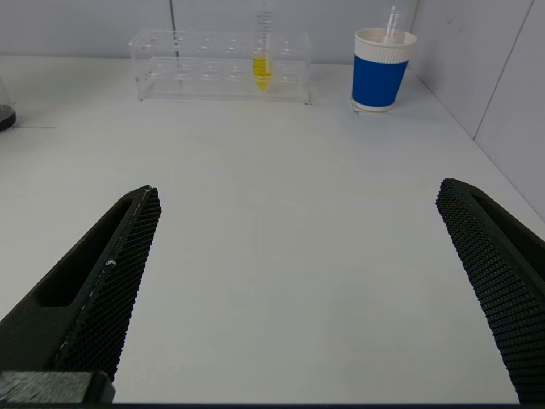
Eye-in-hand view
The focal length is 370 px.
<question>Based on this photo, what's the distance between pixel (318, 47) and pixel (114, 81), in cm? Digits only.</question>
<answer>34.4</answer>
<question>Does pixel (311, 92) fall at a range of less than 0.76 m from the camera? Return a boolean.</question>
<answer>true</answer>
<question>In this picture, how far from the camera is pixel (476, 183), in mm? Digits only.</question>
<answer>378</answer>
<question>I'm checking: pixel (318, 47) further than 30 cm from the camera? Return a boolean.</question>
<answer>true</answer>
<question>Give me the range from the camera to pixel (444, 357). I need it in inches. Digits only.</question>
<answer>8.9</answer>
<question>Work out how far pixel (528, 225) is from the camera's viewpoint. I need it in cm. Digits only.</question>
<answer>33.0</answer>
